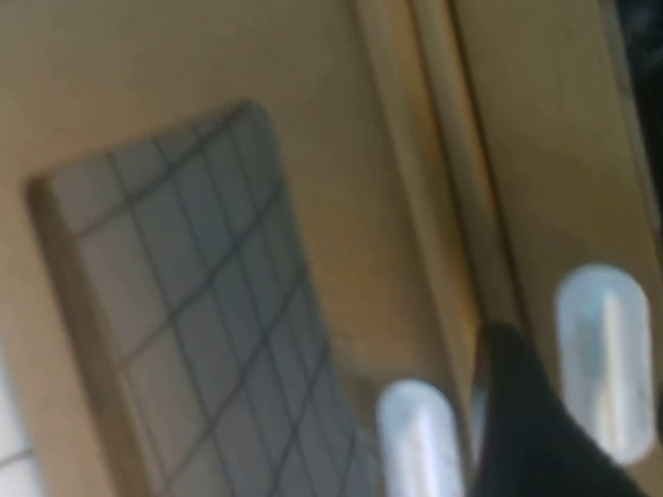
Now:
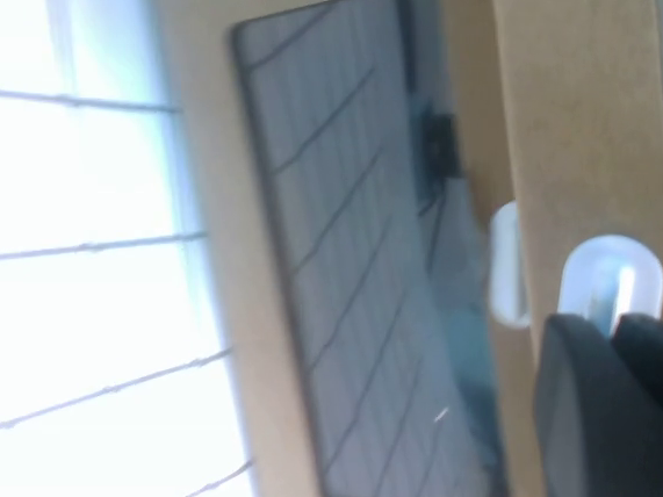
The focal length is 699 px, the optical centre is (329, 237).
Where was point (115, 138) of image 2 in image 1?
out of view
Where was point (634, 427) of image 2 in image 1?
on the gripper
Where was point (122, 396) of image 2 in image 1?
out of view
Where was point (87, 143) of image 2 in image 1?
out of view
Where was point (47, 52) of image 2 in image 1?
out of view
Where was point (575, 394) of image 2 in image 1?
on the gripper
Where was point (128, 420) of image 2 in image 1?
out of view
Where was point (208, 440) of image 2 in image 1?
out of view
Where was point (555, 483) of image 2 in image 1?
on the gripper
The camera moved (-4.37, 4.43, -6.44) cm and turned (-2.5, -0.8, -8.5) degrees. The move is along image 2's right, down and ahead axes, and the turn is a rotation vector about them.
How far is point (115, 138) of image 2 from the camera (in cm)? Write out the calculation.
In image 1: out of view, so can't triangulate
Depth by eye ≈ 25.6 cm
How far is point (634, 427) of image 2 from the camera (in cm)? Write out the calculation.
In image 1: it moves with the camera, so can't triangulate
Depth by eye ≈ 8.1 cm
